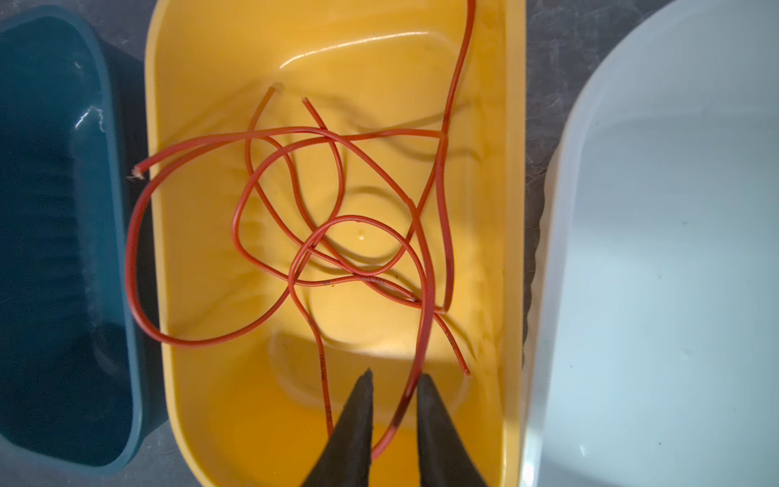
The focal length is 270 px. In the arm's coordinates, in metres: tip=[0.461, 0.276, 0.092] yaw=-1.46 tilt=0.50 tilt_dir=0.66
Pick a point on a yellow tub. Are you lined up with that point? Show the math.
Yellow tub: at (363, 56)
Spot straight below the gripper: (421, 323)
Offset right in the image ≈ -0.035 m
Offset up in the image ≈ 0.146 m
Image right, in the arm's axes = (cos(yaw), sin(yaw)) = (cos(-1.46), sin(-1.46)) = (0.111, -0.994)
Image up, in the arm's axes = (-sin(yaw), cos(yaw)) = (0.994, 0.111)
Move = offset right × image right + offset up × image up = -0.035 × (0.111, -0.994) + 0.146 × (0.994, 0.111) = (0.141, 0.051) m
Target = tip + move = (0.461, 0.276) + (0.141, 0.051) = (0.602, 0.327) m
Length of the move = √(0.141² + 0.051²) = 0.150 m
Lined up (within 0.02 m)? 0.150 ≥ 0.02, so no
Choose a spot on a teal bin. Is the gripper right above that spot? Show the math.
Teal bin: at (82, 398)
Spot straight below the gripper: (421, 323)
Offset right in the image ≈ -0.261 m
Offset up in the image ≈ -0.073 m
Image right, in the arm's axes = (cos(yaw), sin(yaw)) = (cos(-1.46), sin(-1.46)) = (0.111, -0.994)
Image up, in the arm's axes = (-sin(yaw), cos(yaw)) = (0.994, 0.111)
Move = offset right × image right + offset up × image up = -0.261 × (0.111, -0.994) + (-0.073) × (0.994, 0.111) = (-0.102, 0.251) m
Target = tip + move = (0.461, 0.276) + (-0.102, 0.251) = (0.359, 0.527) m
Length of the move = √((-0.102)² + 0.251²) = 0.271 m
Lined up (within 0.02 m)? 0.271 ≥ 0.02, so no
